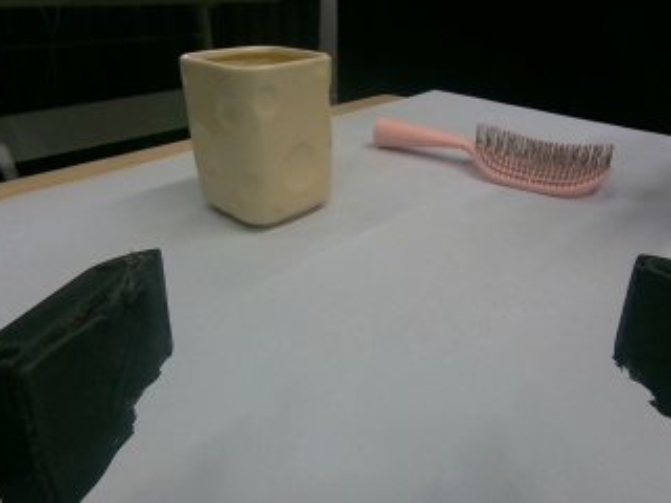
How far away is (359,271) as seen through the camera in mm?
282

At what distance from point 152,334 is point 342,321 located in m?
0.162

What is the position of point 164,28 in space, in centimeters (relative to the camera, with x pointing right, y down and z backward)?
(-59.9, -78.6, -160.3)

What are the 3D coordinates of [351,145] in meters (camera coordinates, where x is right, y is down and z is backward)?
(0.018, -0.114, -0.490)

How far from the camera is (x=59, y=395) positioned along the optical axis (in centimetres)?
6.0

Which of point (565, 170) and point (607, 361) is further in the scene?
point (565, 170)

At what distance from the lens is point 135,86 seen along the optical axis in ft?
5.382

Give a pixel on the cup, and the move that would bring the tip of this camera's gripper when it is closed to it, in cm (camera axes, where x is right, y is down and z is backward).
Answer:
[261, 130], offset (-6.0, -8.2, -17.2)

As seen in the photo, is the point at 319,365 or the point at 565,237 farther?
the point at 565,237

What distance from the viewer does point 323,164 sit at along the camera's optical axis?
334 mm

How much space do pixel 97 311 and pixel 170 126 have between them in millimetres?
1891

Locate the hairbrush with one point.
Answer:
(514, 158)

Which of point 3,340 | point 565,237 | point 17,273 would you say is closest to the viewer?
point 3,340

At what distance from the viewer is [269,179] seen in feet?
0.995

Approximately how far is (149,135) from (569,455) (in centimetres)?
184.3

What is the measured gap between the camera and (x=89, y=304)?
69 mm

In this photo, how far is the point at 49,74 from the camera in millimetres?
1453

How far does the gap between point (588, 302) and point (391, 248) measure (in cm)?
12.3

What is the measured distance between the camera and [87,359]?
0.066m
